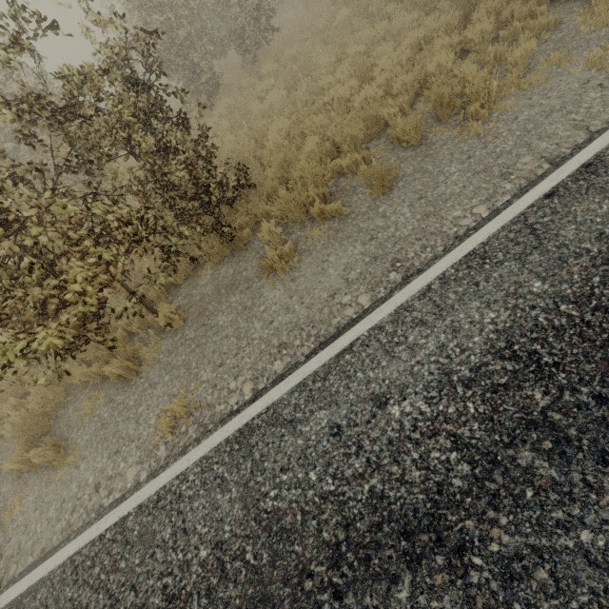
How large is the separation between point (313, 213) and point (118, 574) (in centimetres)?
533

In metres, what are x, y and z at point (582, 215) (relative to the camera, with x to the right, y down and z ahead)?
(3.02, -0.97, 3.30)

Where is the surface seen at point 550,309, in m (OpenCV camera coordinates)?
(2.35, 0.05, 2.91)

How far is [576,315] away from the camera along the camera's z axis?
2789 millimetres

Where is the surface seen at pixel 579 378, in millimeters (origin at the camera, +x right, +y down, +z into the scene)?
(2279, 610, 2520)

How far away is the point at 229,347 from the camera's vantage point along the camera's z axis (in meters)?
4.72

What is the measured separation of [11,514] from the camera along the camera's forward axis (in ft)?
15.4

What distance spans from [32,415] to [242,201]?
18.0 ft

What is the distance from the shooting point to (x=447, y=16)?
7.39 metres

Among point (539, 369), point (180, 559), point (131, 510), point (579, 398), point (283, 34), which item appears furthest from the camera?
point (283, 34)

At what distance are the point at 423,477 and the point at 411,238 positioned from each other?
3.05m

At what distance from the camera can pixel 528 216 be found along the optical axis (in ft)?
11.8

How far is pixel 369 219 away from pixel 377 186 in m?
0.53

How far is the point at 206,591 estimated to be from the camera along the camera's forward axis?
9.31 ft

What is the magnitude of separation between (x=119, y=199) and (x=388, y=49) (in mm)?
7600

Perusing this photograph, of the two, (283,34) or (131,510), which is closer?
(131,510)

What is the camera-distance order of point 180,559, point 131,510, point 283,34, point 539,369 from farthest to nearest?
point 283,34, point 131,510, point 180,559, point 539,369

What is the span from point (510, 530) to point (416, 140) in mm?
5627

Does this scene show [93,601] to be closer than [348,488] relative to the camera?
No

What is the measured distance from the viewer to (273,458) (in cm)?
329

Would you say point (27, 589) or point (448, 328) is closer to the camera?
point (448, 328)

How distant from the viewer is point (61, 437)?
17.2ft

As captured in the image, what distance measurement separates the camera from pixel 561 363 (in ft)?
8.63
